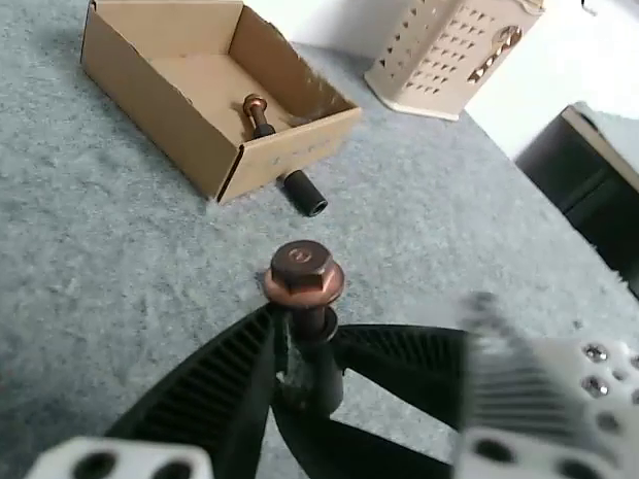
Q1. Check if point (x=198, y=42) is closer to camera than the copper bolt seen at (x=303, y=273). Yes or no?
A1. no

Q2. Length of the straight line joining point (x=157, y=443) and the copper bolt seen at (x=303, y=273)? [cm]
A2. about 5 cm

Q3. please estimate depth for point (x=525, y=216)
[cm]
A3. about 54 cm

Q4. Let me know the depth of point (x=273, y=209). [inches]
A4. about 13 in

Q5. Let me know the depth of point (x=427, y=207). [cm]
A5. about 45 cm

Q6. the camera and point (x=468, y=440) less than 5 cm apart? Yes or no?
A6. no

